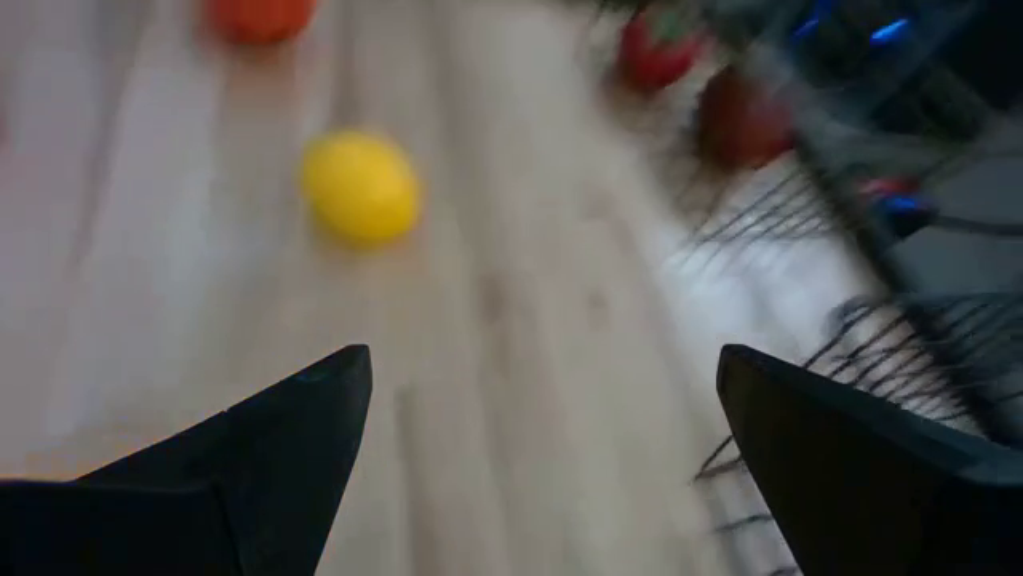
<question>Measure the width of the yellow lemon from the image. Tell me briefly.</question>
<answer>Approximately 5.4cm.</answer>
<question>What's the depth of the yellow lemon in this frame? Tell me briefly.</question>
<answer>Close to 25.3cm.</answer>
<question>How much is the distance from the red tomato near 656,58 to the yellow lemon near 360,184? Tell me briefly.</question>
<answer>29.8cm or so.</answer>
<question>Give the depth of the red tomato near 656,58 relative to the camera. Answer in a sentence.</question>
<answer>It's 43.1cm away.</answer>
